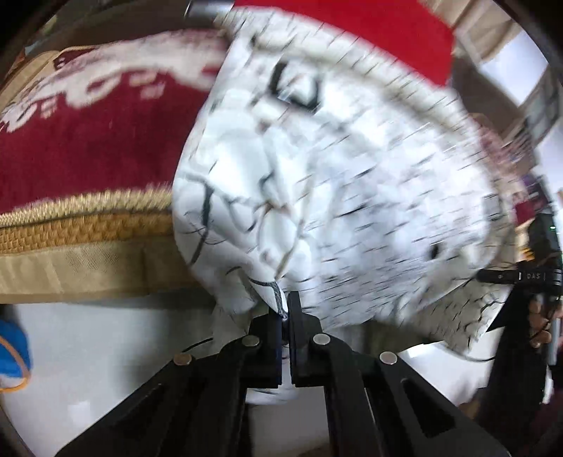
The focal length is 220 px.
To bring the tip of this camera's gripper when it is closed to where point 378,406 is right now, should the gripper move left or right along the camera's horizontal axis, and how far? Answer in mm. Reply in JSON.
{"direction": "right", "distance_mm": 33}

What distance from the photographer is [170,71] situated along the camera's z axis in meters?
0.094

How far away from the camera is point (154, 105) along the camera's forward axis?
9.2 cm

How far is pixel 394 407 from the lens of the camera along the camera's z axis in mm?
42

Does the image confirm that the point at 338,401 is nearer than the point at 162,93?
Yes

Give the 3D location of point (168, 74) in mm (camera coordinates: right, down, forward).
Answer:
(-72, -108, 93)

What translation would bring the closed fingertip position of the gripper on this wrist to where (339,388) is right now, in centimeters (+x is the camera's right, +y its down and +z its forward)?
(1.7, 0.8, -8.0)

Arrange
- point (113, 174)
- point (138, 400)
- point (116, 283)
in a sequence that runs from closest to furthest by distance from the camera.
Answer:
point (138, 400) < point (113, 174) < point (116, 283)

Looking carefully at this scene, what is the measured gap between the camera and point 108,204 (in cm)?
9.4

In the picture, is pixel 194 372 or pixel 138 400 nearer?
pixel 138 400

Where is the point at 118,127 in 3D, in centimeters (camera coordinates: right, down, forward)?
(-9.2, -6.5, 8.4)

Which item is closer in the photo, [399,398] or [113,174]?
[399,398]

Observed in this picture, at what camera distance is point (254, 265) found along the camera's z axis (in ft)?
0.309

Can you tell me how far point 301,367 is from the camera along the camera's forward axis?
0.216ft

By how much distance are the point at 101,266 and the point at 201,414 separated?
0.428 ft

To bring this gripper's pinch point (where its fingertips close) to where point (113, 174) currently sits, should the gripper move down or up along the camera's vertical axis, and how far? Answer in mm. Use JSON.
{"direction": "up", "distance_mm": 72}

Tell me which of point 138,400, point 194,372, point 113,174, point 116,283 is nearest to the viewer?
point 138,400

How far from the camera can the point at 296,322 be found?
8.9cm

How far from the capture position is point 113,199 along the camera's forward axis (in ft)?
0.310

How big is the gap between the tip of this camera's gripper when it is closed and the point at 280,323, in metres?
0.040

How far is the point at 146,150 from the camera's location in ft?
0.319

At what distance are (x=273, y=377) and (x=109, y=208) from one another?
122 millimetres

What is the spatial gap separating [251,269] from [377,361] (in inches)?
2.53

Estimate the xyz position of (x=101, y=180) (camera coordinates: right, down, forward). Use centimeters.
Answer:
(-9.8, -3.4, 8.6)

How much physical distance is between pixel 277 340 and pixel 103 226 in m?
0.120

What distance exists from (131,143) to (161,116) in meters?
0.024

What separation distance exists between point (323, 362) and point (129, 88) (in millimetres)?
178
